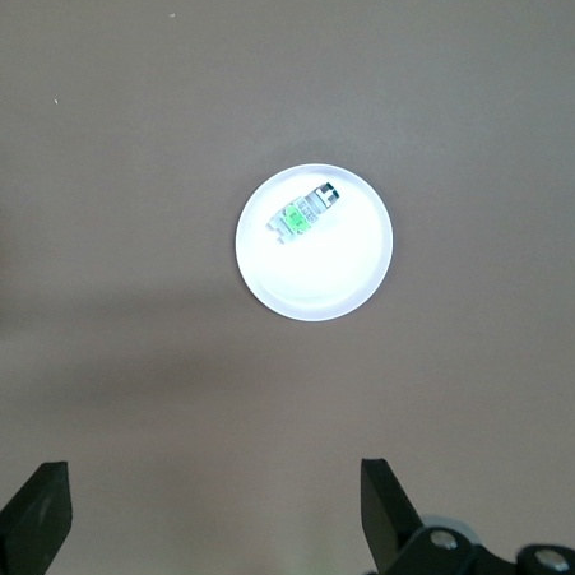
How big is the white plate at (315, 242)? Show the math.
Physical size ≈ 18.6 cm
Opposite edges: (314, 163), (314, 321)
Size in pixels = 321 - 163 = 158 px
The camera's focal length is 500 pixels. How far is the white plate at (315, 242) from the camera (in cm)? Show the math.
Depth = focal length × physical size / size in pixels = 500 × 18.6 / 158 = 58.9 cm
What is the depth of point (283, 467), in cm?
64.4
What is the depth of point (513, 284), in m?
0.601
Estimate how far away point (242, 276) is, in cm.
60.4
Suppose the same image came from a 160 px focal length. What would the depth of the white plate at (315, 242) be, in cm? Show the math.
Depth = focal length × physical size / size in pixels = 160 × 18.6 / 158 = 18.8 cm
